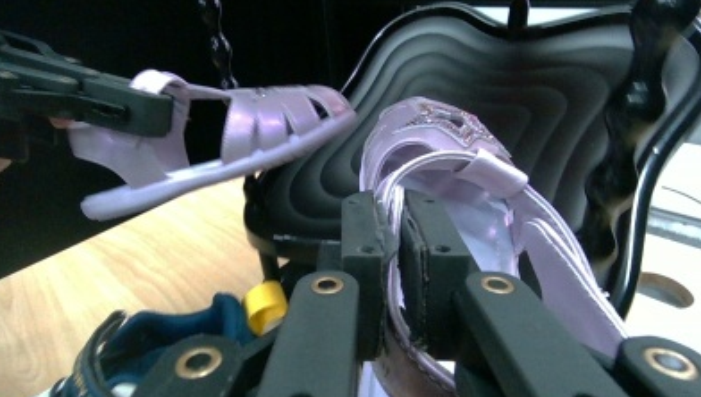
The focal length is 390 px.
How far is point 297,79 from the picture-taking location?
1.469 metres

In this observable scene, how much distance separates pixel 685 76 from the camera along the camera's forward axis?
253mm

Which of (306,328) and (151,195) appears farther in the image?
(151,195)

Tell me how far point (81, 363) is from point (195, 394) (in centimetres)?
22.6

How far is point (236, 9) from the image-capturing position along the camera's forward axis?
1221 mm

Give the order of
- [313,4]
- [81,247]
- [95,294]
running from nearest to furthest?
[95,294] → [81,247] → [313,4]

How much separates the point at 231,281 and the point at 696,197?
1.838 meters

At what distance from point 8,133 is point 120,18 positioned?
1009mm

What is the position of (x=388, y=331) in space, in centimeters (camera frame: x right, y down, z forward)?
(0.8, 2.9, 8.4)

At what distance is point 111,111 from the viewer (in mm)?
199

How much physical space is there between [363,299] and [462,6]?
37.2 cm

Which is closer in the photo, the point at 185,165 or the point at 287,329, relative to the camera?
the point at 287,329

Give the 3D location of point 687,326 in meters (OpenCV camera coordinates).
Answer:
(0.280, 0.106, 0.316)

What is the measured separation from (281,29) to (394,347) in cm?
143.6

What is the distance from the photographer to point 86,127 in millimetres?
211

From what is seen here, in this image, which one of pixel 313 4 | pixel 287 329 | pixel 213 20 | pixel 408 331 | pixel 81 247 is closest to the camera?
pixel 287 329

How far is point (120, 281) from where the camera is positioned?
1.374 ft

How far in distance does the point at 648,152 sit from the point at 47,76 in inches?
13.11

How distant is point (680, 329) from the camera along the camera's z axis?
31.4 cm

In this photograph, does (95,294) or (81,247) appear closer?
(95,294)

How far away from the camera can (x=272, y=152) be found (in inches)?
9.22

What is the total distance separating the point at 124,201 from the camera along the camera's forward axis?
0.231m

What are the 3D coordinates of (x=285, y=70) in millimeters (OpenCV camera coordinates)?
(-238, -466, 1419)
